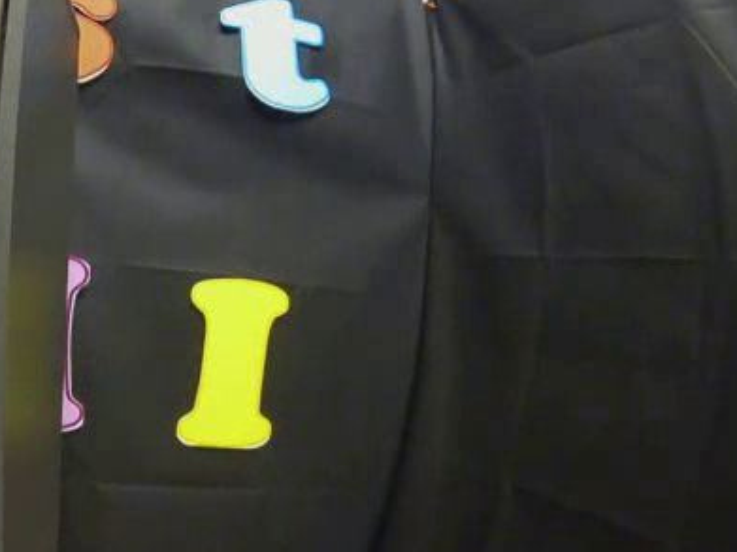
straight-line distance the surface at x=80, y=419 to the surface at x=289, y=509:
0.35 m
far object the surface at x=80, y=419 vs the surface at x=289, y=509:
The surface at x=289, y=509
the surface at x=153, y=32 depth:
0.76 m
